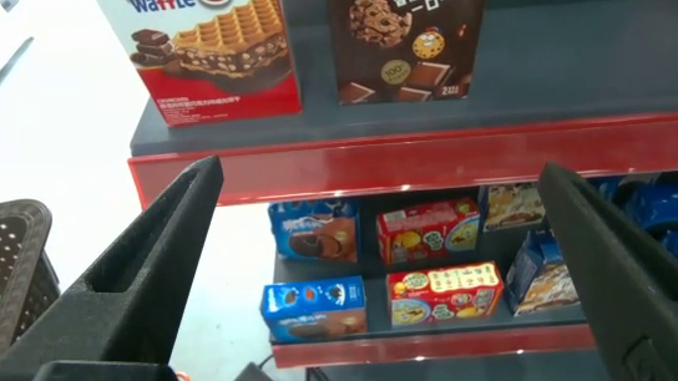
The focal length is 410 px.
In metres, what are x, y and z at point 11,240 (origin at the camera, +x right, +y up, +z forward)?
(-0.314, -0.049, 0.391)

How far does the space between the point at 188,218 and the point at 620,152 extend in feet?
0.945

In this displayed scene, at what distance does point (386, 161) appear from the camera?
0.915 feet

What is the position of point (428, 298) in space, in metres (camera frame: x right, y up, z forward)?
(0.123, -0.147, 0.549)

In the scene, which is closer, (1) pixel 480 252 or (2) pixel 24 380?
(2) pixel 24 380

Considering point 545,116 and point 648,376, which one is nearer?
point 648,376

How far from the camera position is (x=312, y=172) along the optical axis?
28.5 cm

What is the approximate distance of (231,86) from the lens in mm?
266

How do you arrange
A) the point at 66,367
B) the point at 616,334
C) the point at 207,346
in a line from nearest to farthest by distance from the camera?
1. the point at 66,367
2. the point at 616,334
3. the point at 207,346

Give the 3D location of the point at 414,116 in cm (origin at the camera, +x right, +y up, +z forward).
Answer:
(5.2, 5.1, 27.8)

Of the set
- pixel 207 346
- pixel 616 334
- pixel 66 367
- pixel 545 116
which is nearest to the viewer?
pixel 66 367

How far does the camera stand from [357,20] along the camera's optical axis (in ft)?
0.757

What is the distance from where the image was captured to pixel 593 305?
0.096 metres

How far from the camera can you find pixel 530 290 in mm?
546

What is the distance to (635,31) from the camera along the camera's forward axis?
12.63 inches

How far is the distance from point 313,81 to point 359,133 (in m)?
0.066

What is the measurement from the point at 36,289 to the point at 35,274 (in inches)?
0.48

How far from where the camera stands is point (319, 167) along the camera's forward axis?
28.3 centimetres

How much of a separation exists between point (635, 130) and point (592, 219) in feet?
0.727

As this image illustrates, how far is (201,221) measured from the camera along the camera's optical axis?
114mm

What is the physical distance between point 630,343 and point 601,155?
233 mm
